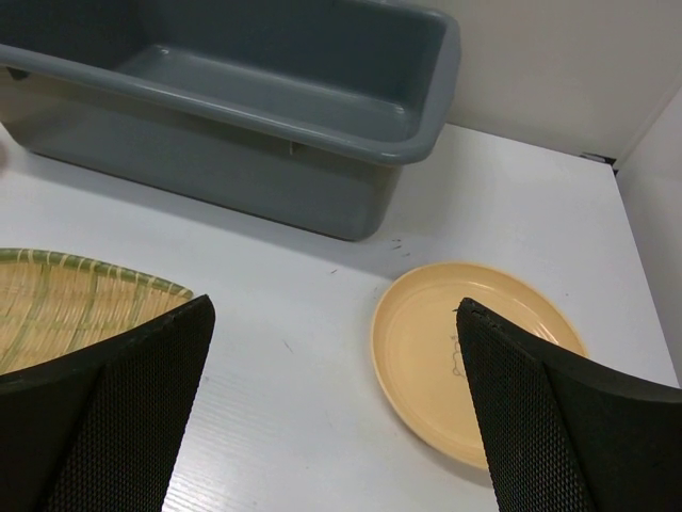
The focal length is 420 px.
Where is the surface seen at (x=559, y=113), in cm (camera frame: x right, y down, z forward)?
(32.3, -21.5, 63.8)

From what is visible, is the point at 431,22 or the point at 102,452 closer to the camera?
the point at 102,452

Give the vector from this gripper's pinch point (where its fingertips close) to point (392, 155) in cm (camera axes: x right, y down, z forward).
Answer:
(4.0, -9.7, 18.4)

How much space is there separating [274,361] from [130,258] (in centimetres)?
18.3

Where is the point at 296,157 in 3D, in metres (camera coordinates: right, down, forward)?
(-0.048, -0.085, 0.372)

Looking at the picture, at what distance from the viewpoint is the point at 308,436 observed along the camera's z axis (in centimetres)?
32.3

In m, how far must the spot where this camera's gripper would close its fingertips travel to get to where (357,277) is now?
0.28

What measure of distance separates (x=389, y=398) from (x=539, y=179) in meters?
0.42

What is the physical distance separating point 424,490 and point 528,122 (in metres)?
0.57

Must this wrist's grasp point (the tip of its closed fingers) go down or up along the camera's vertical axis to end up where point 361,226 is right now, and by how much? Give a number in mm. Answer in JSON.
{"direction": "up", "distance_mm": 46}

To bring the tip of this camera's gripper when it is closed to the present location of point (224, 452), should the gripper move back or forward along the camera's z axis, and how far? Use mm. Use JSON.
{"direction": "forward", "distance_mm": 159}

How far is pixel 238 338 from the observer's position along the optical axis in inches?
14.57

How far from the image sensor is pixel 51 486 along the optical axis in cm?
7.1

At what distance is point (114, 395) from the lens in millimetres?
88

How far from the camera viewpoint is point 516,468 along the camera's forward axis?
0.10m

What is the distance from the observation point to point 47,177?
0.47m

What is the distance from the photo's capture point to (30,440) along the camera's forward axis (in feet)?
0.21

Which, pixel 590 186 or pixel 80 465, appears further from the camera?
pixel 590 186

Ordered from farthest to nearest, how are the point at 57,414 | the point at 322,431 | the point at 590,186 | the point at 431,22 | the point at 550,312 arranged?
the point at 590,186 > the point at 431,22 > the point at 550,312 > the point at 322,431 > the point at 57,414

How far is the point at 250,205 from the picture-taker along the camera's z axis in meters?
0.45

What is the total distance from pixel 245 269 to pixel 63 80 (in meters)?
0.23

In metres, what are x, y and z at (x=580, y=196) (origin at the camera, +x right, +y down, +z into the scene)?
(0.320, -0.078, 0.577)

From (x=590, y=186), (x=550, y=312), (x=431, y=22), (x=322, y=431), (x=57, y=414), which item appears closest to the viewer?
(x=57, y=414)

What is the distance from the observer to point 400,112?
2.113 feet

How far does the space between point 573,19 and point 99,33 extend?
2.120ft

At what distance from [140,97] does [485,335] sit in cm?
35.7
